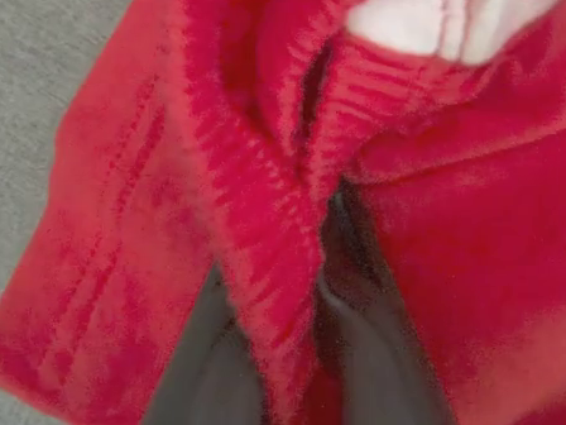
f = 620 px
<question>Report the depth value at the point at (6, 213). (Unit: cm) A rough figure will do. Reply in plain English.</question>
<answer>The point at (6, 213) is at a depth of 15 cm.</answer>
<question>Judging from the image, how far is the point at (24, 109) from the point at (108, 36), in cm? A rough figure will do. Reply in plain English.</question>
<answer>The estimated distance from the point at (108, 36) to the point at (24, 109) is 3 cm.</answer>
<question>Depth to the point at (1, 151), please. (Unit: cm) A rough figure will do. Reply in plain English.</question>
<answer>Looking through the camera, the point at (1, 151) is about 15 cm away.</answer>
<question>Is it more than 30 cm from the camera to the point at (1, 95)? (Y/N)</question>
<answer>N</answer>
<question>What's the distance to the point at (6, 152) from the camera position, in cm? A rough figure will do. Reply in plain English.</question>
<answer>The z-distance from the camera to the point at (6, 152) is 15 cm.</answer>
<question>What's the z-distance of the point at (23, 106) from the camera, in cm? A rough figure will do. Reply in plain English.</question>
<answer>The point at (23, 106) is at a depth of 14 cm.</answer>
